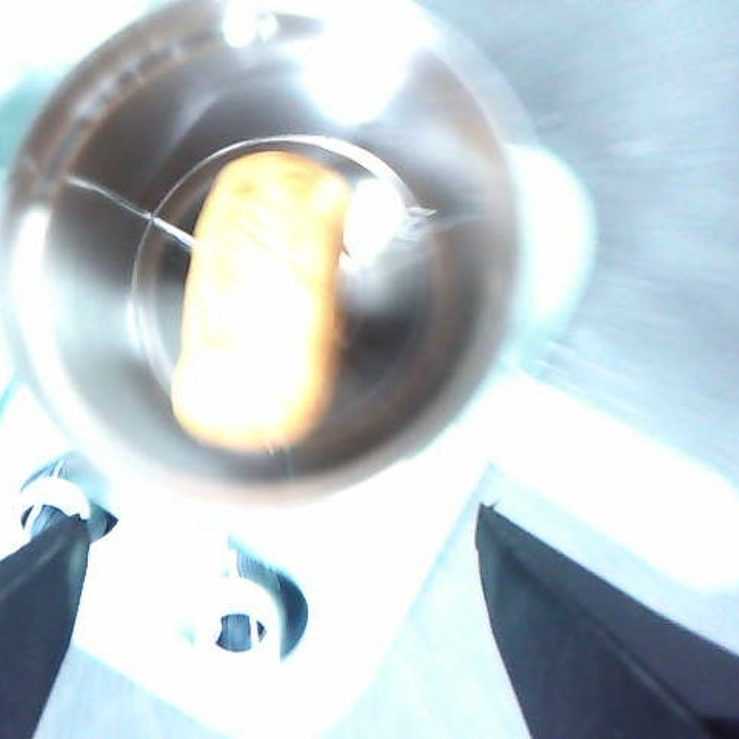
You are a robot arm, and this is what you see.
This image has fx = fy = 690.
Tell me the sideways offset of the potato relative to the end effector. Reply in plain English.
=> Roughly 0.008 metres to the left.
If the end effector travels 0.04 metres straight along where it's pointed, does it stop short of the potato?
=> yes
